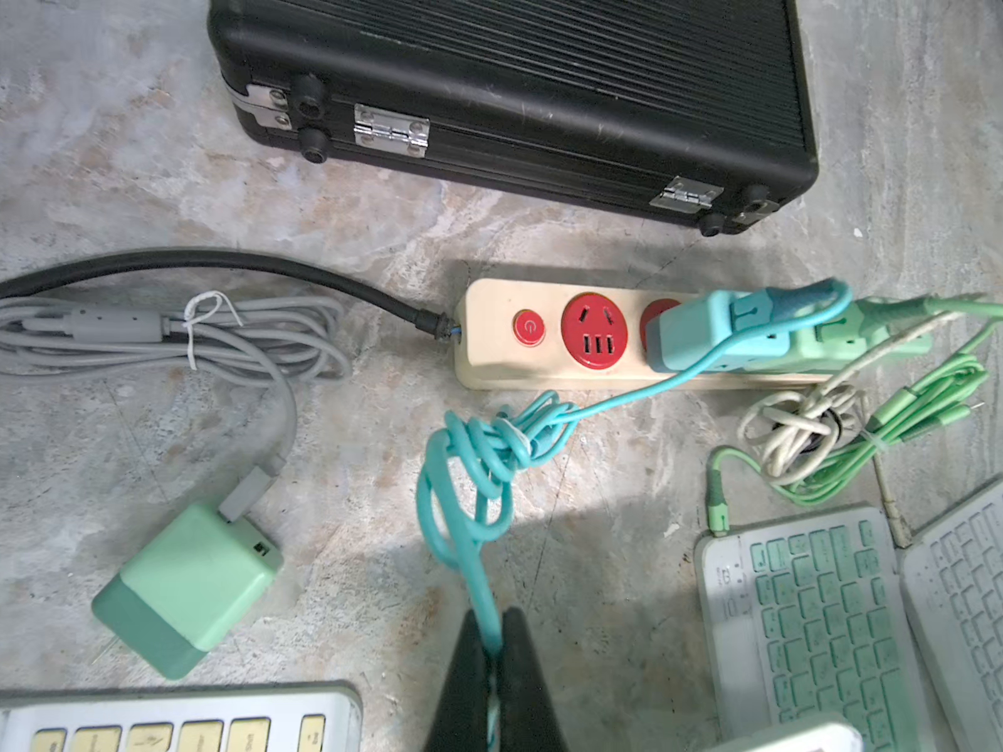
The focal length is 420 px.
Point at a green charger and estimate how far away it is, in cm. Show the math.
Location: (185, 588)
Edges: (146, 545), (233, 625)
Size in pixels = √((233 - 146)² + (625 - 545)²) = 118 px
True size ≈ 4.1 cm
Distance = focal length · true size / size in pixels = 420 · 4.1 / 118 = 14.6 cm
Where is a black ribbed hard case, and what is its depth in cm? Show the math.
Location: (620, 105)
Edges: (239, 117), (810, 117)
Size in pixels = 810 - 239 = 571 px
True size ≈ 28.9 cm
Distance = focal length · true size / size in pixels = 420 · 28.9 / 571 = 21.3 cm
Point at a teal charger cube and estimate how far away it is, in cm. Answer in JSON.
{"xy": [691, 327], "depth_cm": 18.2}
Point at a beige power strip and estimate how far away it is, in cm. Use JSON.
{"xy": [511, 351], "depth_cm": 20.0}
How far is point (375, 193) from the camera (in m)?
0.222
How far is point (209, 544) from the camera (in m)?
0.155
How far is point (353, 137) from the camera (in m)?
0.195
